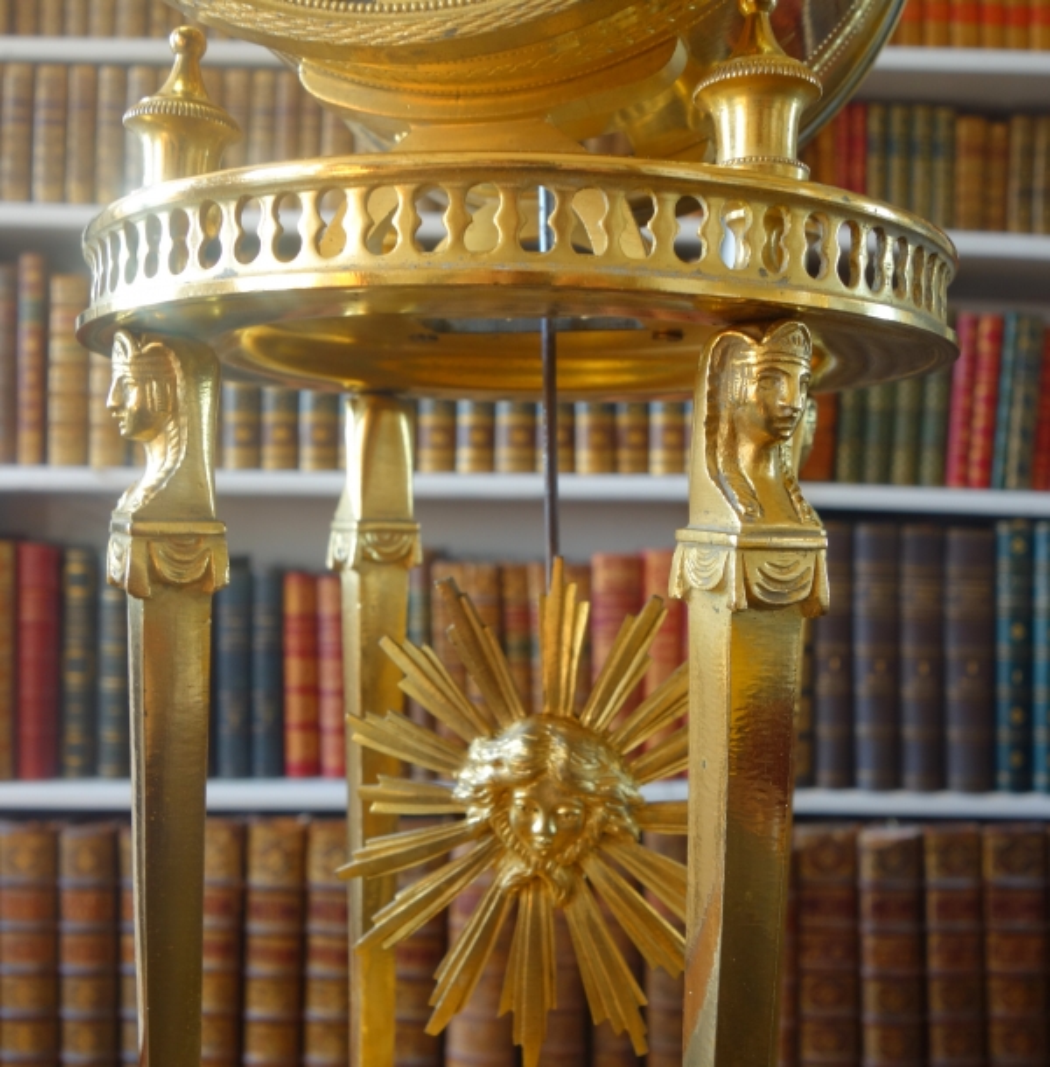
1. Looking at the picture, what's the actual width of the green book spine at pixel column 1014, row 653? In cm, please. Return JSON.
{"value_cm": 2.6}
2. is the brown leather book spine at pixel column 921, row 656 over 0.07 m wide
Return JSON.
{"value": false}
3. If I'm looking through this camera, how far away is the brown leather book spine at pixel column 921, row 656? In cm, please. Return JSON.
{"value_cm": 131.9}
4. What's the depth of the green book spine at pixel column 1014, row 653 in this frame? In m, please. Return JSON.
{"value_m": 1.322}
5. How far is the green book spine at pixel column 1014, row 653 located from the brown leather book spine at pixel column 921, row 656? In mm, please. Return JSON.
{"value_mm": 70}
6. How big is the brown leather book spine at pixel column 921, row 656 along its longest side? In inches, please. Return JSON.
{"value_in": 7.8}
